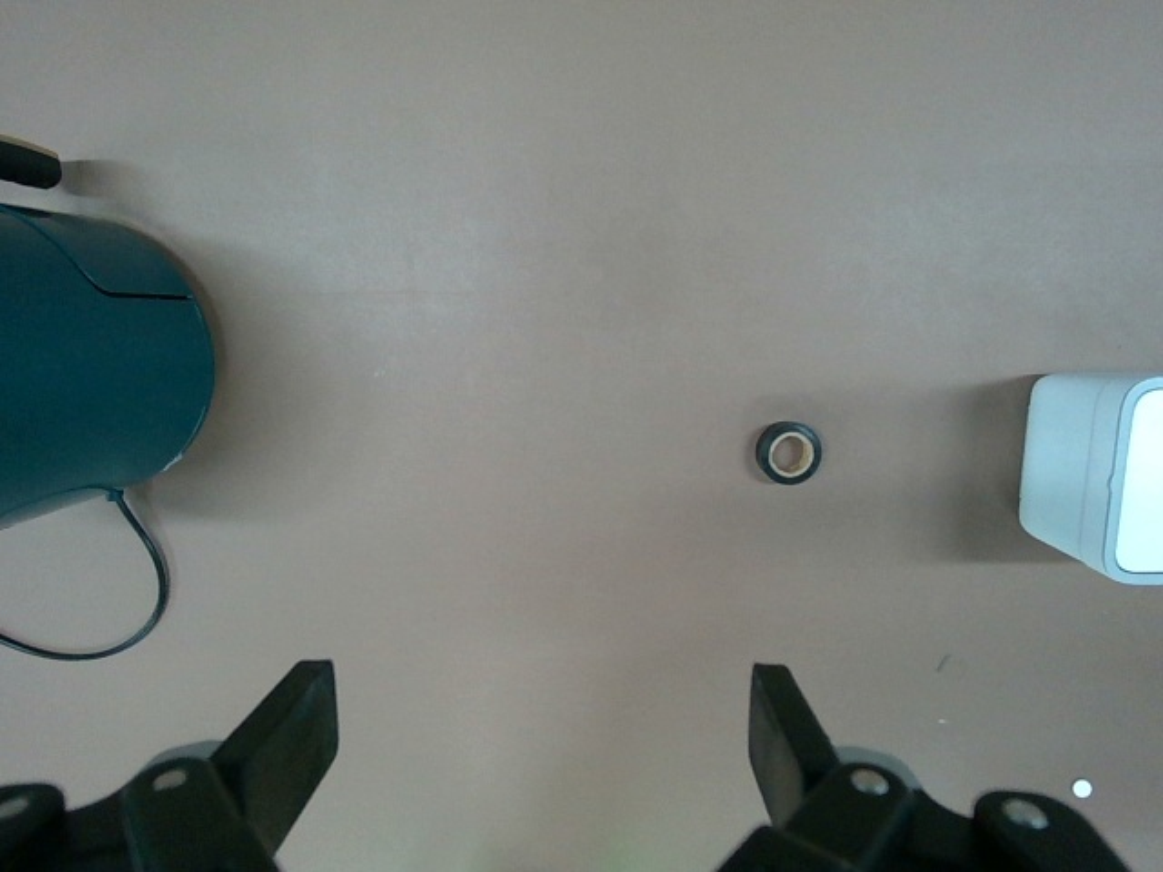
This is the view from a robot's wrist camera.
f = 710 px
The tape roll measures 0.06 metres across.
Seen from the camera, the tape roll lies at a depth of 0.61 metres.
